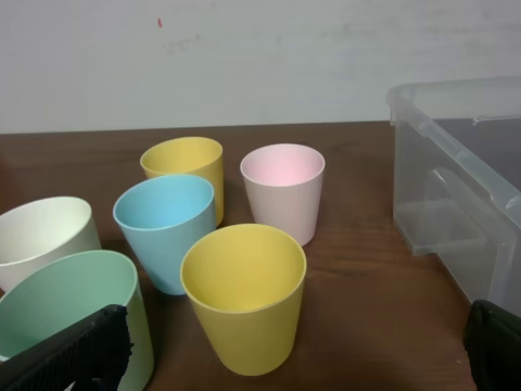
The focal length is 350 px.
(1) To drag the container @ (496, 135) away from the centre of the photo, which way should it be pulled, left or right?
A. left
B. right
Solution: B. right
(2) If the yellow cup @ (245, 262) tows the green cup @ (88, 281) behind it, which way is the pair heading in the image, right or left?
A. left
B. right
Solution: B. right
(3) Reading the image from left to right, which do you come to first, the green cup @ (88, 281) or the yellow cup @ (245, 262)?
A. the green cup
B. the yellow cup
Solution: A. the green cup
